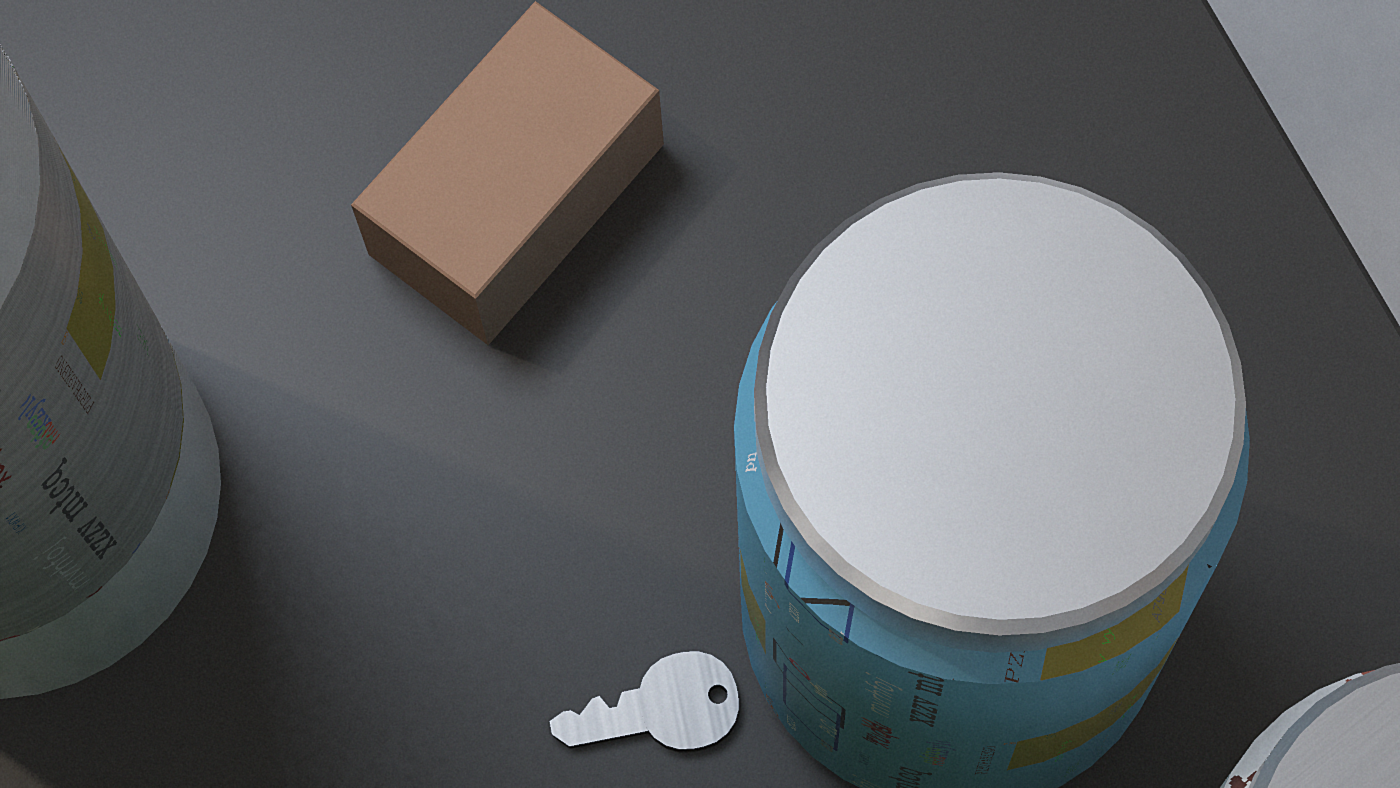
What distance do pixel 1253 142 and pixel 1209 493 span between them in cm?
18.2

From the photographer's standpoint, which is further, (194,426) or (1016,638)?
(194,426)

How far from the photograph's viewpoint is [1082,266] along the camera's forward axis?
46.2 centimetres

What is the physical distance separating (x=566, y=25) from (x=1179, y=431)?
0.639ft

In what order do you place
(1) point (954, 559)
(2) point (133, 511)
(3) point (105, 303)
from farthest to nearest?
(2) point (133, 511)
(3) point (105, 303)
(1) point (954, 559)

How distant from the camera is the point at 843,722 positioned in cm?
51.8

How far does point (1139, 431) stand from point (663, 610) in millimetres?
155

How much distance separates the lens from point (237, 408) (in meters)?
0.597

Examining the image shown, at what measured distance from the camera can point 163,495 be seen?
21.49 inches

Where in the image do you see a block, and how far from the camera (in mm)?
(510,172), 583 mm

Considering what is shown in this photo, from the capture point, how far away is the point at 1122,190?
60.9cm

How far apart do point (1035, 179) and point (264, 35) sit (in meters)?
0.223

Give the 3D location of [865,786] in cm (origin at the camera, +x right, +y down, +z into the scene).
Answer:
(3.3, 7.7, 55.7)

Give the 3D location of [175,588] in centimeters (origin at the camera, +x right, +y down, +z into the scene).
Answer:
(-10.7, 4.0, 57.7)

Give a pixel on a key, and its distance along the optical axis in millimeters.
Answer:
(661, 708), 570 millimeters

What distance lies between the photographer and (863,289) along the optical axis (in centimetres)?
46.1

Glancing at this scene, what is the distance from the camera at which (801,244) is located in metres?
0.606

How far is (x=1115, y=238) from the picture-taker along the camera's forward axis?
46.3cm

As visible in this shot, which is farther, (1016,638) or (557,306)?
(557,306)
